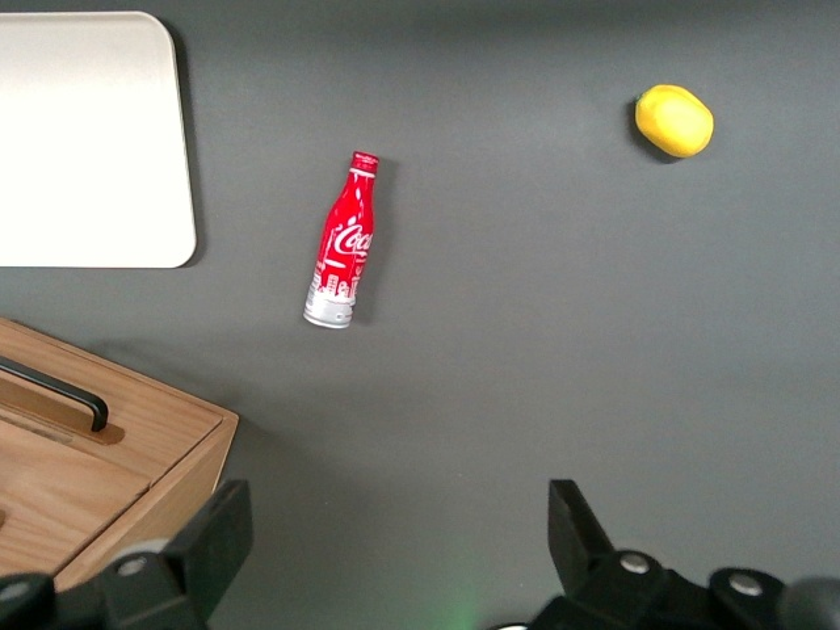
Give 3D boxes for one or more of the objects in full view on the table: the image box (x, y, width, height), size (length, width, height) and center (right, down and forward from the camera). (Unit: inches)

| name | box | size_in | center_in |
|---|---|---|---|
| yellow lemon | [635, 84, 79, 74] | [3.1, 2.2, 1.7] | [9.9, -7.7, 19.9] |
| red coca-cola bottle | [303, 152, 76, 176] | [7.3, 2.0, 2.0] | [-3.0, -3.1, 21.6] |

